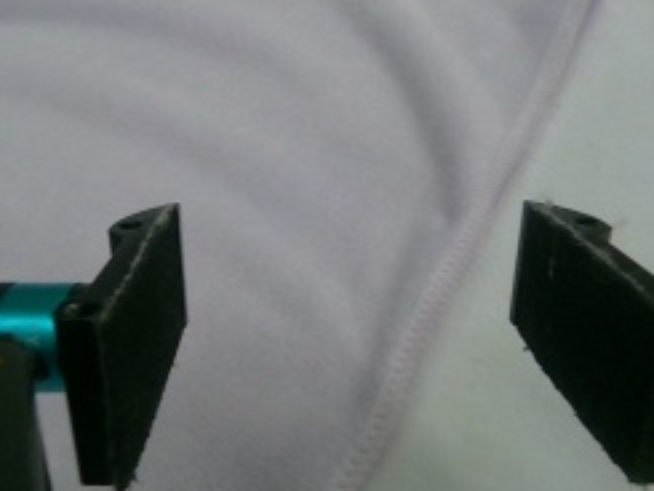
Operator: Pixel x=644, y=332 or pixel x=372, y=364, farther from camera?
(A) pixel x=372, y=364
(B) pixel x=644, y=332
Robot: (A)
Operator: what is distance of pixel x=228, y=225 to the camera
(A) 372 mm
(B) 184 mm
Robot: (B)
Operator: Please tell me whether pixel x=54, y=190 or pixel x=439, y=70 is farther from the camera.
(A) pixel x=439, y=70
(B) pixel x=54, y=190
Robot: (A)
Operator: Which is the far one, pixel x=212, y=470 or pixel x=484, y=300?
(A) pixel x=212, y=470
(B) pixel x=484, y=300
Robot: (B)
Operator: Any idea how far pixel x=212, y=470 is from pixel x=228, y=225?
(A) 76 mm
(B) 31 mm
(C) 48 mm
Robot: (A)
